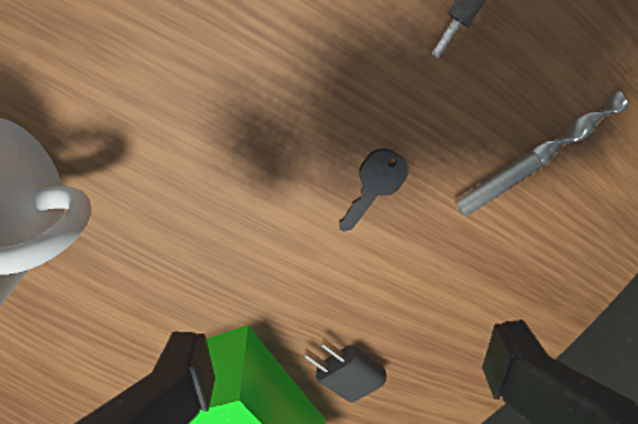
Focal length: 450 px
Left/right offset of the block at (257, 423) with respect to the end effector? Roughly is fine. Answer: left 4 centimetres
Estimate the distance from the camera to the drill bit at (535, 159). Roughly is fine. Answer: 19 centimetres
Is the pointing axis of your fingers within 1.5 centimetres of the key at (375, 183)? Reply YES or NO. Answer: NO
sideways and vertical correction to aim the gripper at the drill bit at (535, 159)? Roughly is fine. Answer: right 9 centimetres; up 3 centimetres
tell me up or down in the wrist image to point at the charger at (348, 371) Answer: down
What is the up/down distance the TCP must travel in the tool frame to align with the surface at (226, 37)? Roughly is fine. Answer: up 9 centimetres
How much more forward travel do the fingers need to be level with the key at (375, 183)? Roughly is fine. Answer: 9 centimetres
